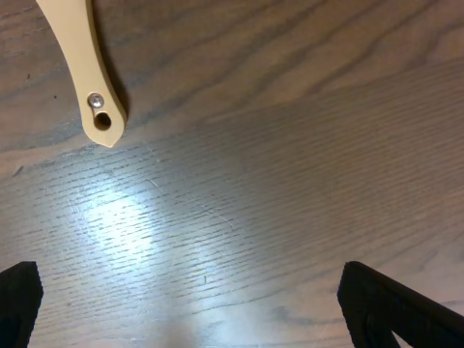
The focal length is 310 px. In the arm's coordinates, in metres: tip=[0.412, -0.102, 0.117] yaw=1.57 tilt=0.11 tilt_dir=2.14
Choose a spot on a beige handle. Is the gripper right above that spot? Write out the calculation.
Beige handle: pixel (69, 14)
Spot straight below the gripper: (171, 156)
Offset right in the picture ≈ -0.052 m
Offset up in the picture ≈ 0.085 m
Picture right, in the arm's axes = (cos(yaw), sin(yaw)) = (cos(1.57), sin(1.57)) = (0.001, 1.000)
Picture up, in the arm's axes = (-sin(yaw), cos(yaw)) = (-1.000, 0.001)
Move = offset right * picture right + offset up * picture up = -0.052 * (0.001, 1.000) + 0.085 * (-1.000, 0.001) = (-0.085, -0.052) m
New position = tip + move = (0.412, -0.102) + (-0.085, -0.052) = (0.327, -0.154) m
Distance to move = sqrt((-0.085)^2 + (-0.052)^2) = 0.100 m
Lined up (within 0.02 m)? 0.100 >= 0.02, so no
